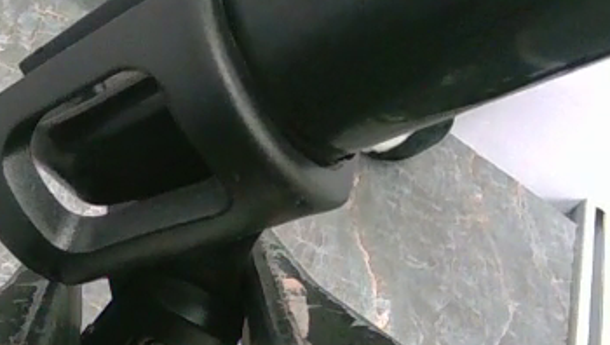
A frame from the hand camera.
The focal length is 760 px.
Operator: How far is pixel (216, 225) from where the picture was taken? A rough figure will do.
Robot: roughly 9 cm
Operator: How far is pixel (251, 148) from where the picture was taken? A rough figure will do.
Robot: roughly 8 cm
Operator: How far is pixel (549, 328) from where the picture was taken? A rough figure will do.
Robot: roughly 53 cm
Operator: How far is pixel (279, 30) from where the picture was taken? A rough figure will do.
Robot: roughly 8 cm
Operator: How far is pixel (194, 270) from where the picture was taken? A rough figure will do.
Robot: roughly 12 cm
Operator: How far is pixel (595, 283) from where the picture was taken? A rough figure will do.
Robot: roughly 60 cm
